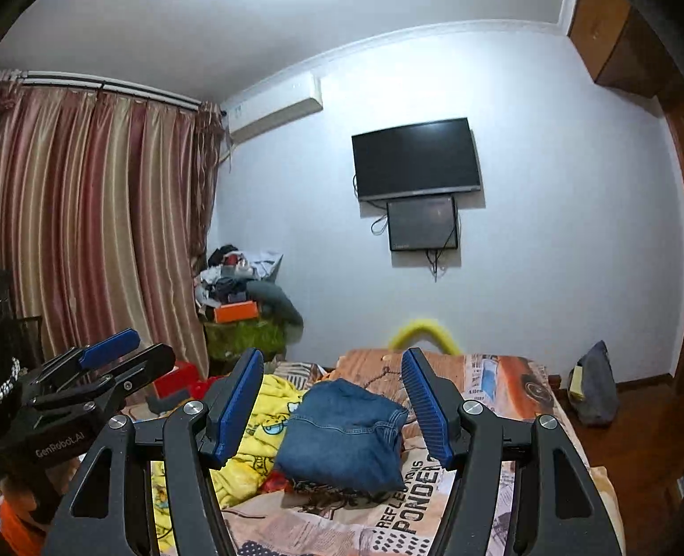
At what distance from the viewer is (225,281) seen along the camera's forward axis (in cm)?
170.7

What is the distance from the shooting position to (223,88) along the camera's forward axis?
1717 mm

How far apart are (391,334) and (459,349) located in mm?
437

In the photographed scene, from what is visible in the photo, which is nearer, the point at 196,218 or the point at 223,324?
the point at 223,324

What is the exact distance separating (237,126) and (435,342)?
2.105 meters

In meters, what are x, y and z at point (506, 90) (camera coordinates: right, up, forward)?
(0.997, 1.126, 1.129)

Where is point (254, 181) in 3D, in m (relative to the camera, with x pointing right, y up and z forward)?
(-0.675, 0.762, 1.979)

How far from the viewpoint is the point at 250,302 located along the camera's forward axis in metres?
1.607

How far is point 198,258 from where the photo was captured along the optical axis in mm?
2012

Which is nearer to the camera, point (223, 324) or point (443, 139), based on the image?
point (443, 139)

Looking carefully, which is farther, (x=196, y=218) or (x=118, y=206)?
(x=196, y=218)

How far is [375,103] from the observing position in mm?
1497

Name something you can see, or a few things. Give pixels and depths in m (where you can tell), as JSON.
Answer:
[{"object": "grey bag", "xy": [596, 386]}, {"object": "crumpled yellow cartoon-print garment", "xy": [259, 436], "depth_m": 0.565}, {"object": "folded blue denim garment", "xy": [344, 436], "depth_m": 0.465}, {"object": "orange box", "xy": [236, 312], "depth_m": 1.572}]

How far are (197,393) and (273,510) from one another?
462 mm

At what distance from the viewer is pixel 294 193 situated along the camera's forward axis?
1839 millimetres

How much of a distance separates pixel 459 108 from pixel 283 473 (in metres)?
1.811

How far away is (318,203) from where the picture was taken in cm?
176.9

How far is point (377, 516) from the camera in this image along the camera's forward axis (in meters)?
0.334
